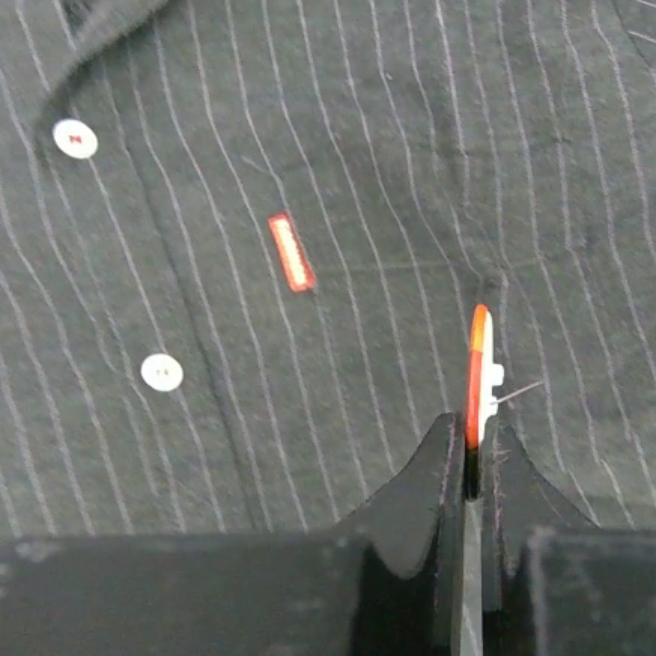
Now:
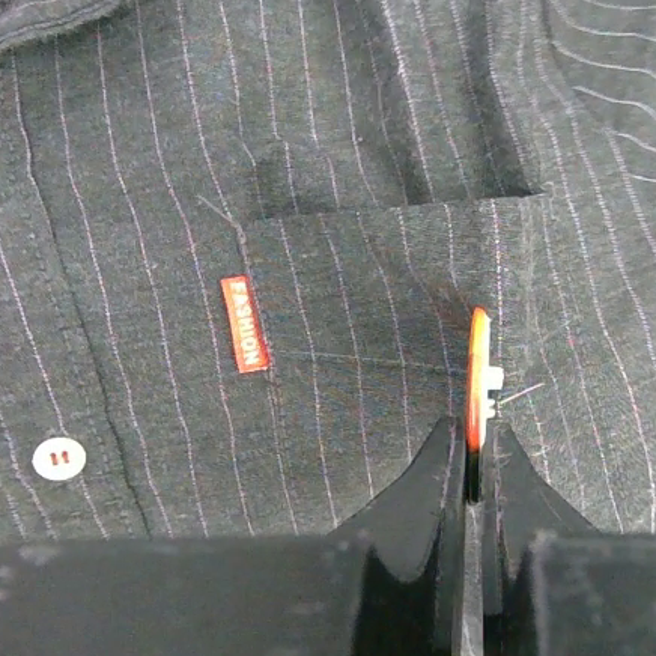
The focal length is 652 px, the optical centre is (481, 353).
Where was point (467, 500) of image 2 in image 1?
on the gripper
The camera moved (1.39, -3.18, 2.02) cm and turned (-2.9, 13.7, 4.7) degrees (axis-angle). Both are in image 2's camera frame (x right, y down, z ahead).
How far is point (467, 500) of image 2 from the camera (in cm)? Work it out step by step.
Match in image 1: it moves with the camera, so can't triangulate
Depth ≈ 10.2 cm
